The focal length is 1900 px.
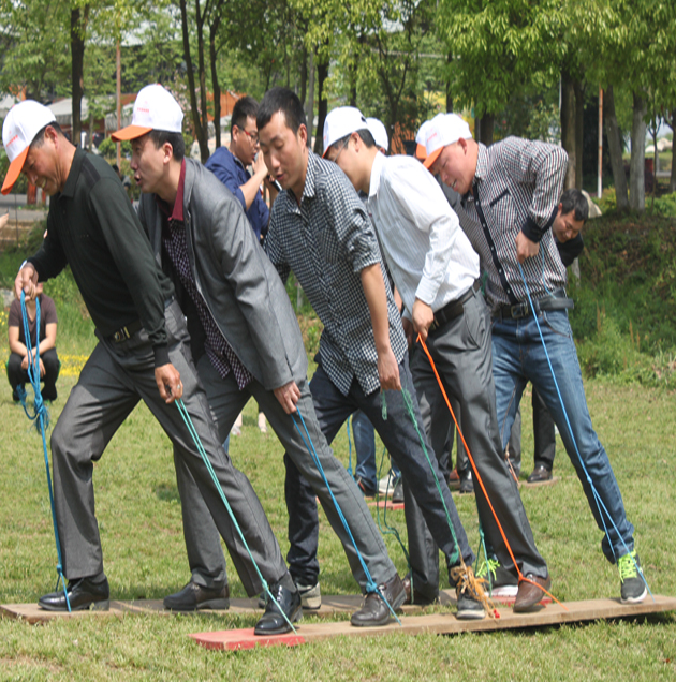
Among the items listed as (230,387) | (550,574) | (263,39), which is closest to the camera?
(230,387)

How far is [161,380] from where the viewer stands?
26.8 ft

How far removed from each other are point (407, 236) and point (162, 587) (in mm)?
2492

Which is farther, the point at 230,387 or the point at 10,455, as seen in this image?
the point at 10,455

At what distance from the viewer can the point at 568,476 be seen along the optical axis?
1597 centimetres

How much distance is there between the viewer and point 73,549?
852cm

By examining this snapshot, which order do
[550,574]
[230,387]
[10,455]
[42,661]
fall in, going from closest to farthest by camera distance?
[42,661] < [230,387] < [550,574] < [10,455]

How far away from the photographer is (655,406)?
22.9m

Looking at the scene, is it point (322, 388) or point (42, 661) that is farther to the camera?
point (322, 388)

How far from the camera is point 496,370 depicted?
33.2 ft

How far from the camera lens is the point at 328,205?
27.2 ft

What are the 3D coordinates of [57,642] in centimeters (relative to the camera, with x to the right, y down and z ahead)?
(-112, 121, 761)

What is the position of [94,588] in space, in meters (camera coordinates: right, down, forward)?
(-1.11, 1.13, 8.67)

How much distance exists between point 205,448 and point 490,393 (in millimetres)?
1522

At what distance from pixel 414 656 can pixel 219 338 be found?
1.77 metres

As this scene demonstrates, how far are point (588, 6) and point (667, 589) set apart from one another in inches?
760

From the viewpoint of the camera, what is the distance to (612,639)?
8.55 meters

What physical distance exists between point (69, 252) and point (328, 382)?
1424 millimetres

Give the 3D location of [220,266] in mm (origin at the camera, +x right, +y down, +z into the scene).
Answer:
(-504, -320, 8148)

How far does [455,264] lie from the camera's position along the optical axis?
30.7ft

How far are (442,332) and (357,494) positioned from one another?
116 centimetres

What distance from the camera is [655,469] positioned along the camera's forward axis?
16.4m
